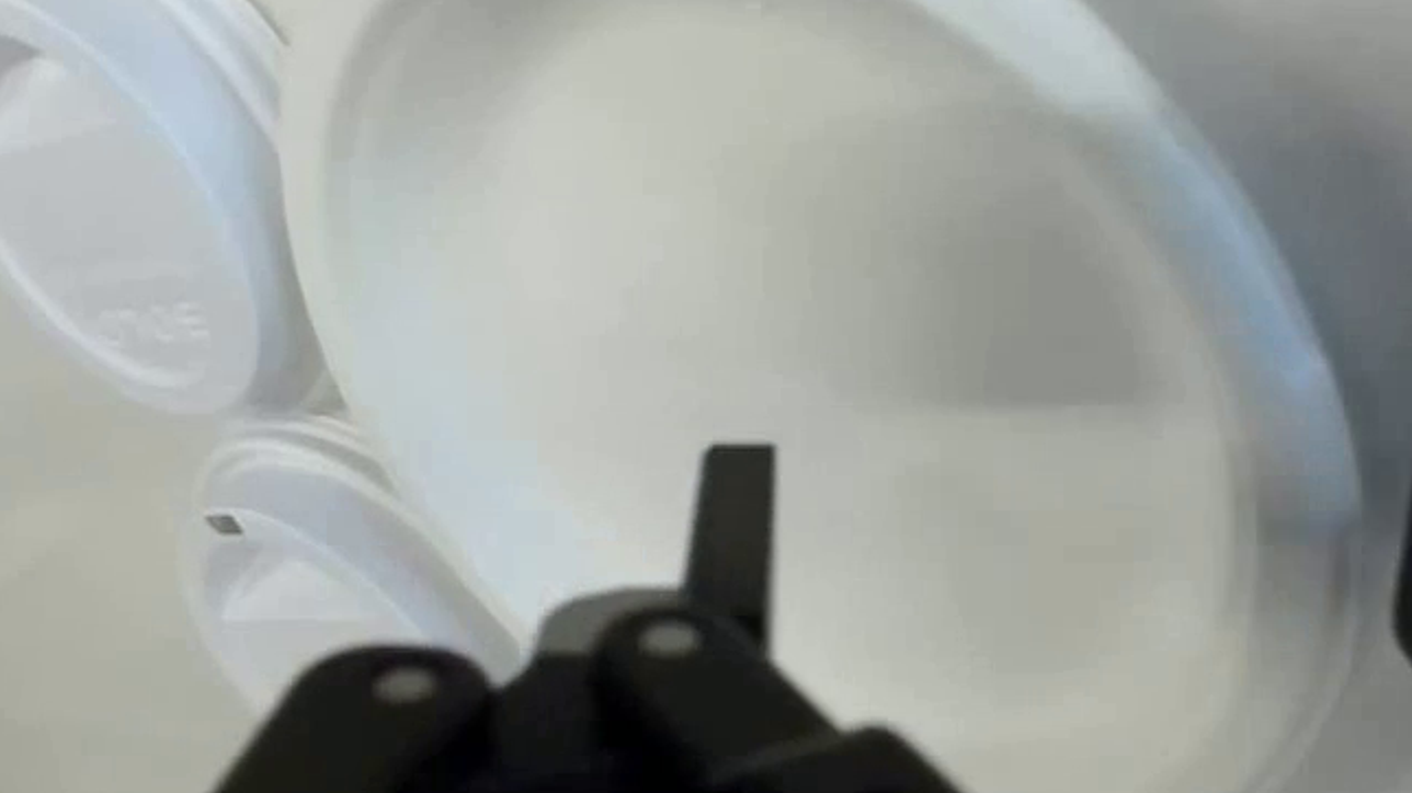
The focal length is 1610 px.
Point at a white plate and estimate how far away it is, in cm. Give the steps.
Pixel: (748, 176)
Edge pixels: (289, 67), (1353, 534)
Span in the image = √((1353 − 289)² + (534 − 67)²) = 1162 px
Actual span ≈ 14.2 cm
Depth = focal length × actual span ÷ span in the image = 1610 × 14.2 ÷ 1162 = 19.7 cm
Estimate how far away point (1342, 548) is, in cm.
17.3
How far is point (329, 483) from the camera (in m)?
0.265
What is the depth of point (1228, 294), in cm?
16.4
